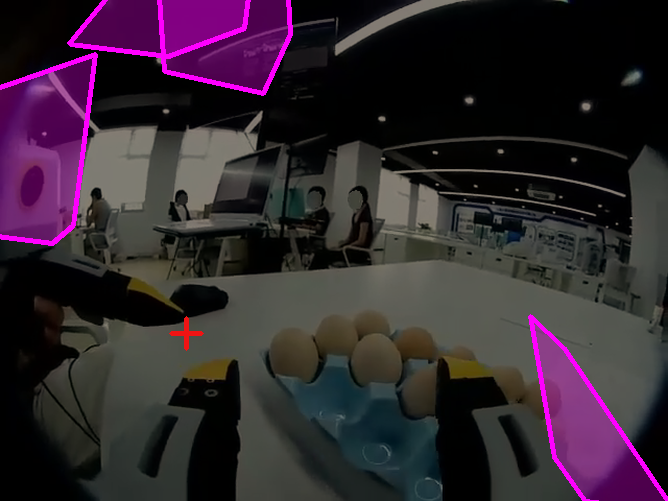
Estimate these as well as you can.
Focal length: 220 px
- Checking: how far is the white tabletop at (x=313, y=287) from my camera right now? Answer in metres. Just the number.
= 0.464
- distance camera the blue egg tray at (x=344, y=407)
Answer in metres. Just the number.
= 0.126
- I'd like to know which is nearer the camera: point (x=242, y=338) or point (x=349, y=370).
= point (x=349, y=370)
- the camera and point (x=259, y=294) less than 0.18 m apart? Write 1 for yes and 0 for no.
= 0
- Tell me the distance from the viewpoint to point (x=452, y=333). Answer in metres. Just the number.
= 0.292
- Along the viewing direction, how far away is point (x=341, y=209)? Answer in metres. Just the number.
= 4.552
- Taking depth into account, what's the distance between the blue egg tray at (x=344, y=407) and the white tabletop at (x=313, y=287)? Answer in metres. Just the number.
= 0.345
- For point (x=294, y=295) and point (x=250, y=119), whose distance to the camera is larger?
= point (x=250, y=119)
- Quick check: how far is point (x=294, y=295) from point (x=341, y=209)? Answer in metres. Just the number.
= 4.302
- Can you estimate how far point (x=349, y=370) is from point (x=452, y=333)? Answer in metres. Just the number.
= 0.220
